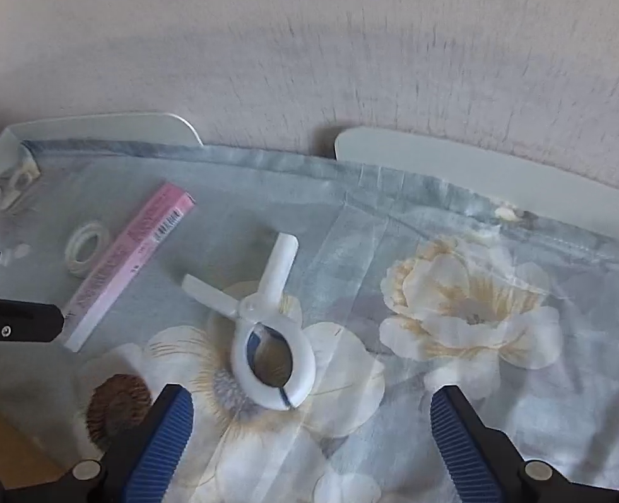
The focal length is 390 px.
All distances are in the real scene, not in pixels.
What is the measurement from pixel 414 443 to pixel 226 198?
0.674 feet

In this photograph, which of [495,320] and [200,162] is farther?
[200,162]

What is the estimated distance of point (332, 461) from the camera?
18.8 cm

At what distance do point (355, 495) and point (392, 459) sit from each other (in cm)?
2.8

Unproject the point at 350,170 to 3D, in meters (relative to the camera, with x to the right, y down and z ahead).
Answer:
(0.029, -0.059, 0.275)

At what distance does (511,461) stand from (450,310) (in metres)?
0.15

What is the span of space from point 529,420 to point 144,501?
0.20m

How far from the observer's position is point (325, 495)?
17.8 cm

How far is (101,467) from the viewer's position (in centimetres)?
6.8

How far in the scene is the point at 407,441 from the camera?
189 mm

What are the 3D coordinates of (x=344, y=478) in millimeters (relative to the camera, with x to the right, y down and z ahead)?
(19, 121, 182)

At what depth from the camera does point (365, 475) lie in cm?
18.2

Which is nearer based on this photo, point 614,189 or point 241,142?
point 614,189

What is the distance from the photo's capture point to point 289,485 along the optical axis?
0.18 meters

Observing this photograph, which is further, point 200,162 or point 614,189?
point 200,162

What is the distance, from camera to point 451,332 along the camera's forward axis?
21.2cm

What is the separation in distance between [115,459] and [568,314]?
0.25 metres

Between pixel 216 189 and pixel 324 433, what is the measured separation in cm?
18.6

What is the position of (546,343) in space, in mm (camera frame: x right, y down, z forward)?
(146, 53, 200)

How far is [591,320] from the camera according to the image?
0.20 metres

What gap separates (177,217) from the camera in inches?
10.61
